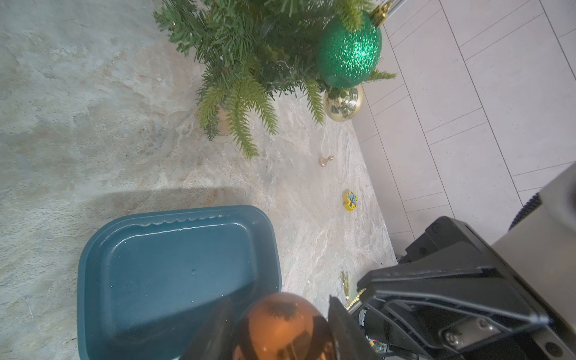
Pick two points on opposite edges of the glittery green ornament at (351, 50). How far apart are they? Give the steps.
Physical size ~ 5.4 cm
Edge pixels: (317, 50), (380, 50)
Apparent size = 380 - 317 = 63 px
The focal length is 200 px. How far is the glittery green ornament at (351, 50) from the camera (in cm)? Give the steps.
Distance from the camera = focal length * physical size / apparent size = 200 * 5.4 / 63 = 17.1 cm
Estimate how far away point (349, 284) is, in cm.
50.4
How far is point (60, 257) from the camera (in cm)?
24.0
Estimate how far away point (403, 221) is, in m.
0.695
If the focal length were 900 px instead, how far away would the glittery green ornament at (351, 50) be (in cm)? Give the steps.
Distance from the camera = focal length * physical size / apparent size = 900 * 5.4 / 63 = 77.1 cm
